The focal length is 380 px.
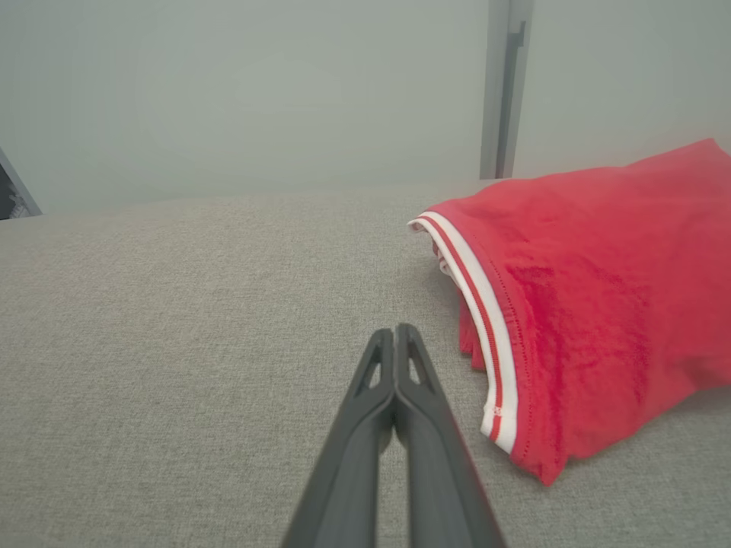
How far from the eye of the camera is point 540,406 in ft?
0.541

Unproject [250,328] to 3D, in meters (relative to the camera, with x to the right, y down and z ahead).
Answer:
(-0.080, 0.038, 0.267)

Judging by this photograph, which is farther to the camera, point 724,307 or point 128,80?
point 128,80

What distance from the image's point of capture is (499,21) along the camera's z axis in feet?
2.022

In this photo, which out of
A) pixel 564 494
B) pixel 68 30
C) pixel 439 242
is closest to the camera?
pixel 564 494

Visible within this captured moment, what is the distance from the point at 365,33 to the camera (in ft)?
2.107

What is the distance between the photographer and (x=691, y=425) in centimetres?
16.6

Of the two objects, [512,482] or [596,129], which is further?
[596,129]

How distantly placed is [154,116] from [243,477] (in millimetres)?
745

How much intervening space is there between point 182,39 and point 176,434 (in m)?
0.679

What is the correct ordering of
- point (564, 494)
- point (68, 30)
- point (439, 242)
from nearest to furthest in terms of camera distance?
point (564, 494)
point (439, 242)
point (68, 30)

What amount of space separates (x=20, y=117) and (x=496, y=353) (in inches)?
37.59

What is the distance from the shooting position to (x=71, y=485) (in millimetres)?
192

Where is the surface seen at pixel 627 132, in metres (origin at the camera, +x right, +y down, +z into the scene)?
(0.490, -0.266, 0.686)

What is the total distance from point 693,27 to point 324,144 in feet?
2.128

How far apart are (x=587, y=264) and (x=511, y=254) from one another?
0.039 meters

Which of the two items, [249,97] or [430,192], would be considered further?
[249,97]

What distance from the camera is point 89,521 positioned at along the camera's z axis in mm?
174

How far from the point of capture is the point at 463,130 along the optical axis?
71.3 centimetres

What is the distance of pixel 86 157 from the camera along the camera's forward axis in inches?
30.42

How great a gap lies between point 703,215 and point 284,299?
0.879ft

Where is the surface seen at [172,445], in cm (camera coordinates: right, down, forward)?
(-10.3, 9.2, 20.1)

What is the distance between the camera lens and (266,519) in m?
0.160
